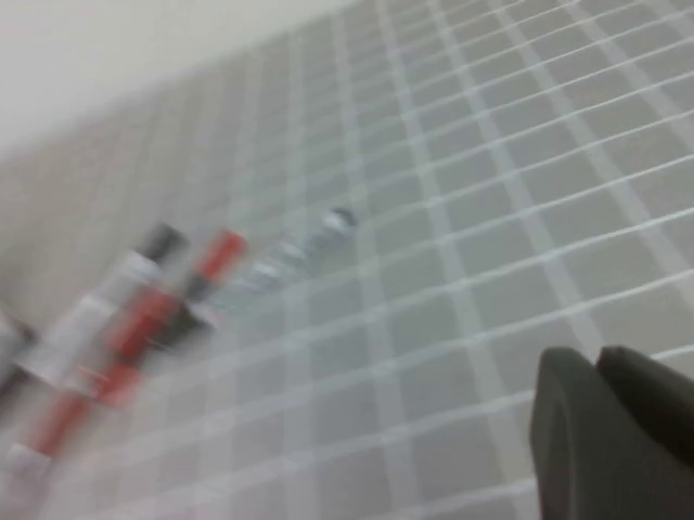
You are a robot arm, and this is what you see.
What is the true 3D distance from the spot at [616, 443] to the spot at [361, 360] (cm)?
Roughly 25.7 cm.
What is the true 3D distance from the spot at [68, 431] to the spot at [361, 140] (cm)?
Roughly 27.8 cm.
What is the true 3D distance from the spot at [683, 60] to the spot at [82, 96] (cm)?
Roughly 56.6 cm.
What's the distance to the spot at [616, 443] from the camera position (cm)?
About 7.9 cm.
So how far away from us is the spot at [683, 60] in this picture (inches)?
It's about 15.4 in away.
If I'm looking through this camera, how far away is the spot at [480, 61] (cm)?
Maybe 49.2 cm.
